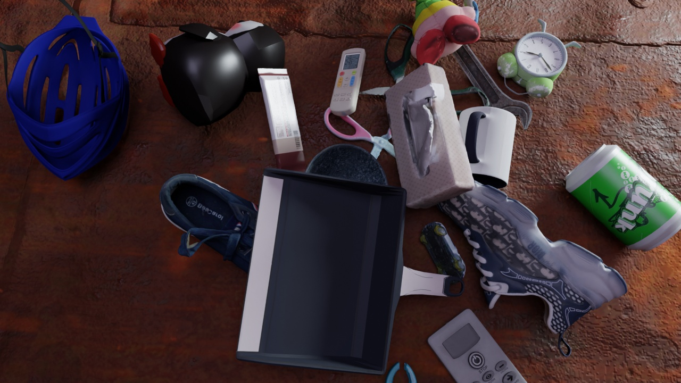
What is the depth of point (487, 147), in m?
0.641
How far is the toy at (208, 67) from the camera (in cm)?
71.6
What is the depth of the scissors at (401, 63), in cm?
75.7
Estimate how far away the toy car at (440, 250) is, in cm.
67.9
